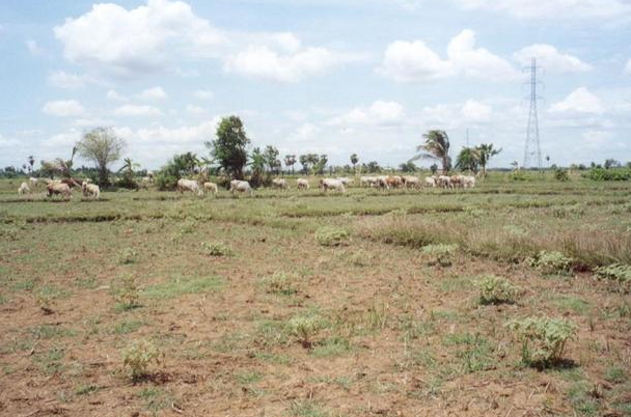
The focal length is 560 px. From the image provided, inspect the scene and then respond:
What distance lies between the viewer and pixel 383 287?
916 centimetres

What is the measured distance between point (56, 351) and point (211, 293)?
2.99m

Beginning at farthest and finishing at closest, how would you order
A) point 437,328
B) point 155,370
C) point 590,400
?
1. point 437,328
2. point 155,370
3. point 590,400

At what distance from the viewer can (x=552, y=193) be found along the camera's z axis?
29389mm

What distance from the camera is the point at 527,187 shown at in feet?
113

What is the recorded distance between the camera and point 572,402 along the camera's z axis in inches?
184

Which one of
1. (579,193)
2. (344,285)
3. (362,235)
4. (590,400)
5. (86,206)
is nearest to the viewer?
(590,400)

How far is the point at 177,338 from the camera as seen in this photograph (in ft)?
21.7

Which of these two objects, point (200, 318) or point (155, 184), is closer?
point (200, 318)

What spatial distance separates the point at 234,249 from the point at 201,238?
7.86 ft

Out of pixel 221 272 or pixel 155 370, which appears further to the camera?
pixel 221 272

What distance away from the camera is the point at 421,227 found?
1366cm

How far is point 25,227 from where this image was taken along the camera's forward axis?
17465 mm

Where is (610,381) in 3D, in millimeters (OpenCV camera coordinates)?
(2727, 1596, 5110)

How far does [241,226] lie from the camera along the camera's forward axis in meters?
18.3

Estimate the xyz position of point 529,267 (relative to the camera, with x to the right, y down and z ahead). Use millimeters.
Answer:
(3941, 1079, 10190)

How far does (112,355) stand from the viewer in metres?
6.05

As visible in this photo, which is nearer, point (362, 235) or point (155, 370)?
point (155, 370)

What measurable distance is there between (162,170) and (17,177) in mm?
19973

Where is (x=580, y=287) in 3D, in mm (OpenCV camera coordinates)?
(4145, 1242, 8657)

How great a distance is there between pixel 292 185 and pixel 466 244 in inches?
1384

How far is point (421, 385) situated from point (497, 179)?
152 ft

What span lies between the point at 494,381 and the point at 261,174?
40944 millimetres
